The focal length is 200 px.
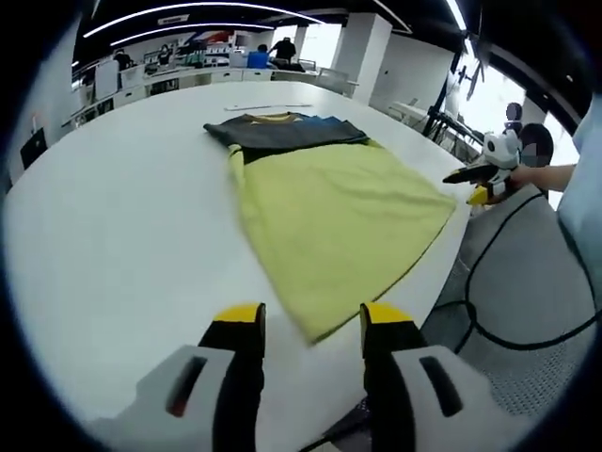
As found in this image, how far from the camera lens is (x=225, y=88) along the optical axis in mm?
650

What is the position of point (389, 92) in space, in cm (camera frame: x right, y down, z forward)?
(194.5, -314.2, 382.1)

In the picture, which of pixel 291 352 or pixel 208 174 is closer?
pixel 291 352

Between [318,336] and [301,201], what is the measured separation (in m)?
0.143

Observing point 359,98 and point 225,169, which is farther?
point 359,98

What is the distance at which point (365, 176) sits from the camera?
0.964ft

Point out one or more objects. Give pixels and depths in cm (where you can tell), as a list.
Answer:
- white table (113, 226)
- garment (329, 212): 22.0 cm

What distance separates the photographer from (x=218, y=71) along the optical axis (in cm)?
153.5

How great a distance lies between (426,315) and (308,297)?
0.383ft

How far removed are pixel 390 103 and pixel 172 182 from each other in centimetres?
515.6

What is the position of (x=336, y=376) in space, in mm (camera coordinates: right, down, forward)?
(18, 108, 107)

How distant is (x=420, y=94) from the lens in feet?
10.990

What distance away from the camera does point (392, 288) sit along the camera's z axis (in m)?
0.168

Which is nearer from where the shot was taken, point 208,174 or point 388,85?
point 208,174

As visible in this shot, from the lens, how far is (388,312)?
95mm

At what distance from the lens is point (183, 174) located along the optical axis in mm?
222

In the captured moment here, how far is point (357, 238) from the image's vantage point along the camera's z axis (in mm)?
202

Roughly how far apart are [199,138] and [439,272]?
0.426 meters
